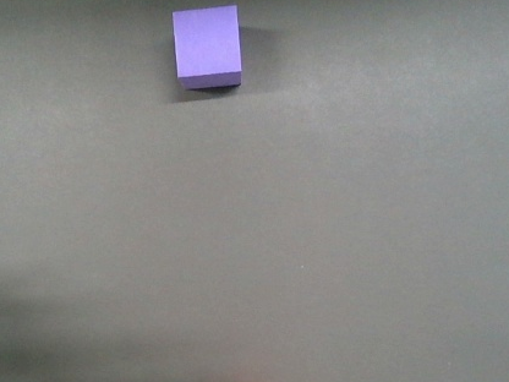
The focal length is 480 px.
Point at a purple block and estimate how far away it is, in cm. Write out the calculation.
Pixel: (206, 32)
Edge pixels: (204, 9), (211, 85)
Size in pixels = √((211 − 204)² + (85 − 9)²) = 76 px
True size ≈ 7.3 cm
Depth = focal length × true size / size in pixels = 480 × 7.3 / 76 = 46.1 cm
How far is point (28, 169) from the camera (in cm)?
54.1
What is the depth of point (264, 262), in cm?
54.5
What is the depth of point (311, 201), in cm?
53.3
